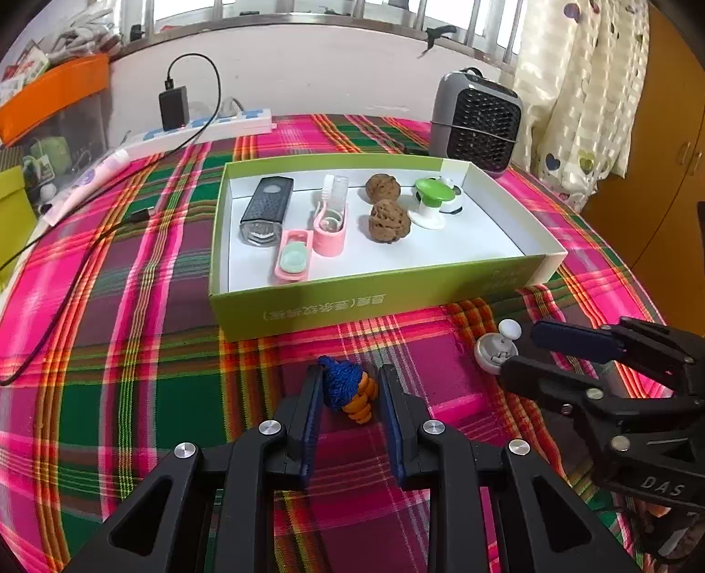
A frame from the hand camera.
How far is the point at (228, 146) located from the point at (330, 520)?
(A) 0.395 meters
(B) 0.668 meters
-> (A)
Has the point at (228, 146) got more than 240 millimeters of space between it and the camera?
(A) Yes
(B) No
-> (A)
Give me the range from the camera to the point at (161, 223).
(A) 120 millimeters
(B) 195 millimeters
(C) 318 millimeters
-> (B)
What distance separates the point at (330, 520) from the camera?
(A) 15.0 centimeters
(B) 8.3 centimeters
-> (B)
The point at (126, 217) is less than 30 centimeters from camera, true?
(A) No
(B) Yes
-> (B)
